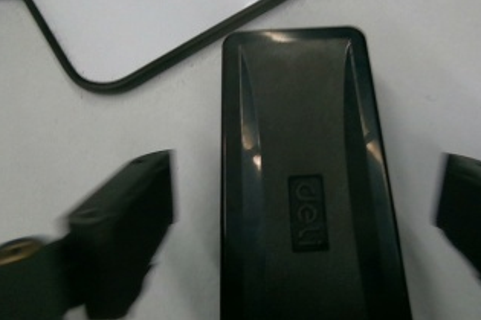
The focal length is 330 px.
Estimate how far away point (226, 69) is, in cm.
10.8
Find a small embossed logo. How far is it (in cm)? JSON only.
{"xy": [309, 227], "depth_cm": 9.0}
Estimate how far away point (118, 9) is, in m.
0.146
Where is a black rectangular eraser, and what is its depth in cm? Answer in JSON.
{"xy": [313, 273], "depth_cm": 8.6}
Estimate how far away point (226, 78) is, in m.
0.107
